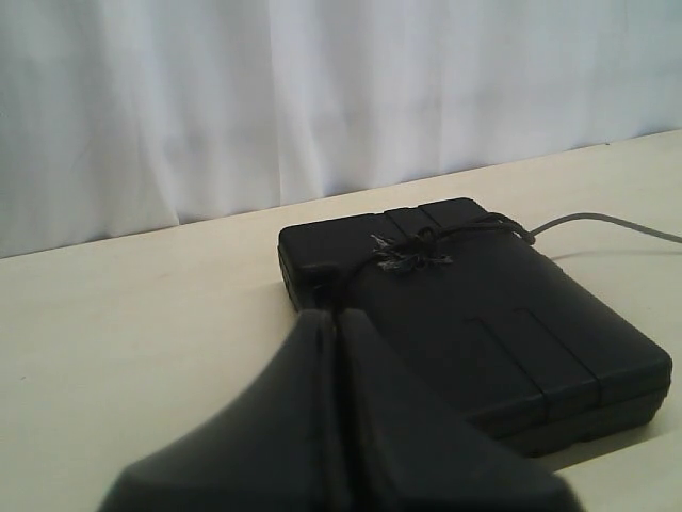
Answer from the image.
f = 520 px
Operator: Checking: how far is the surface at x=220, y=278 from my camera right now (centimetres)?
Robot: approx. 57.1 centimetres
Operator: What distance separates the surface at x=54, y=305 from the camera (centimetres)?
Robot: approx. 54.1 centimetres
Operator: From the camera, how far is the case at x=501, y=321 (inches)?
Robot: approx. 15.1 inches
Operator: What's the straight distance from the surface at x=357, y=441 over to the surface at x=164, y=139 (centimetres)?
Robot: approx. 62.4 centimetres
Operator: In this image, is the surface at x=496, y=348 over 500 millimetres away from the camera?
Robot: no
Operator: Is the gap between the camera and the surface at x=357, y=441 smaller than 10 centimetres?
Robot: yes
